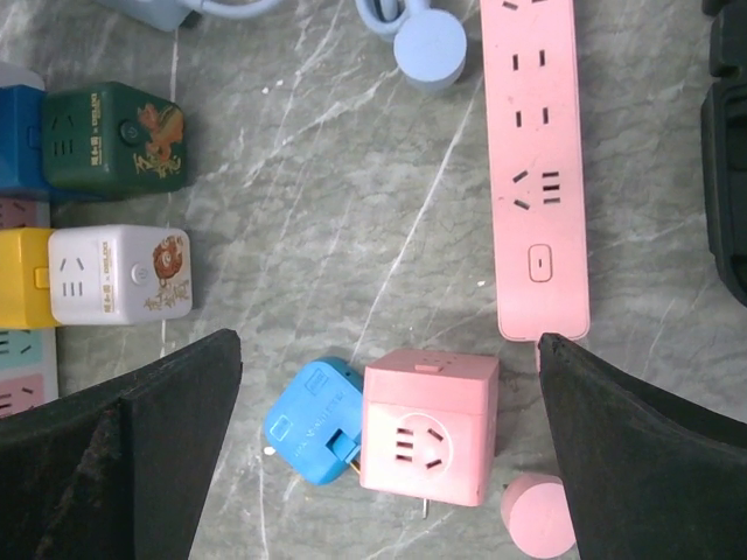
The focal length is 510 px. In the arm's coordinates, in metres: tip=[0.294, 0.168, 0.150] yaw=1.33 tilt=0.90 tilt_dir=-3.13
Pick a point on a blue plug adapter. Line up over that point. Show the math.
Blue plug adapter: pixel (312, 420)
Spot straight below the gripper: (474, 309)
Offset right in the image ≈ -0.091 m
Offset up in the image ≈ -0.066 m
Image right, in the arm's axes = (cos(yaw), sin(yaw)) = (cos(1.33), sin(1.33)) = (0.238, 0.971)
Image up, in the arm's axes = (-sin(yaw), cos(yaw)) = (-0.971, 0.238)
Move = offset right · image right + offset up · image up = -0.091 · (0.238, 0.971) + (-0.066) · (-0.971, 0.238) = (0.042, -0.104) m
New position = tip + move = (0.294, 0.168) + (0.042, -0.104) = (0.336, 0.064) m
Distance to move = √(0.042² + (-0.104)²) = 0.112 m
Lined up before the move (within 0.02 m)? 0.112 ≥ 0.02, so no
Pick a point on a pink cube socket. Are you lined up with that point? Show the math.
Pink cube socket: pixel (428, 426)
Spot straight below the gripper: (474, 309)
Offset right in the image ≈ -0.010 m
Offset up in the image ≈ -0.050 m
Image right, in the arm's axes = (cos(yaw), sin(yaw)) = (cos(1.33), sin(1.33)) = (0.238, 0.971)
Image up, in the arm's axes = (-sin(yaw), cos(yaw)) = (-0.971, 0.238)
Move = offset right · image right + offset up · image up = -0.010 · (0.238, 0.971) + (-0.050) · (-0.971, 0.238) = (0.046, -0.022) m
New position = tip + move = (0.294, 0.168) + (0.046, -0.022) = (0.340, 0.146) m
Distance to move = √(0.046² + (-0.022)²) = 0.051 m
Lined up (within 0.02 m)? 0.051 ≥ 0.02, so no
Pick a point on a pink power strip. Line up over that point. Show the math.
Pink power strip: pixel (533, 175)
Spot straight below the gripper: (474, 309)
Offset right in the image ≈ 0.034 m
Offset up in the image ≈ 0.068 m
Image right, in the arm's axes = (cos(yaw), sin(yaw)) = (cos(1.33), sin(1.33)) = (0.238, 0.971)
Image up, in the arm's axes = (-sin(yaw), cos(yaw)) = (-0.971, 0.238)
Move = offset right · image right + offset up · image up = 0.034 · (0.238, 0.971) + 0.068 · (-0.971, 0.238) = (-0.058, 0.049) m
New position = tip + move = (0.294, 0.168) + (-0.058, 0.049) = (0.236, 0.217) m
Distance to move = √((-0.058)² + 0.049²) = 0.076 m
Lined up before the move (within 0.02 m)? 0.076 ≥ 0.02, so no
